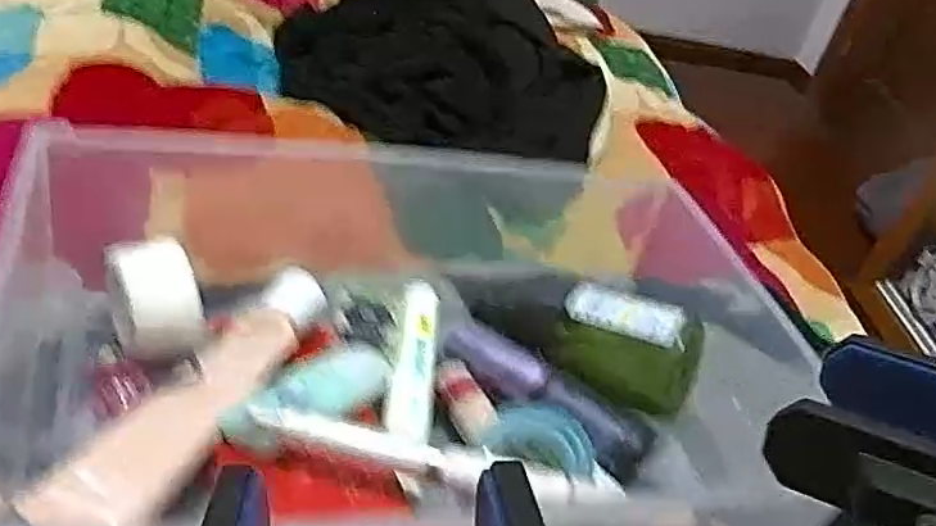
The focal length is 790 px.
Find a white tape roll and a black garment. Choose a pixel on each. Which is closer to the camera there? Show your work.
White tape roll: pixel (156, 295), depth ≈ 25.4 cm
Black garment: pixel (444, 64), depth ≈ 69.3 cm
Comparison: 25.4 < 69.3
Closer to the camera: white tape roll
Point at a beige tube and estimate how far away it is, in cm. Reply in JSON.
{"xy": [149, 449], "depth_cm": 21.6}
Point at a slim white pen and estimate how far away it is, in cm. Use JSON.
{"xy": [444, 462], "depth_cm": 22.1}
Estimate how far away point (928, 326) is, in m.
1.32
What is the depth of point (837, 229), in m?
1.70
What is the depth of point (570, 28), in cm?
82.6
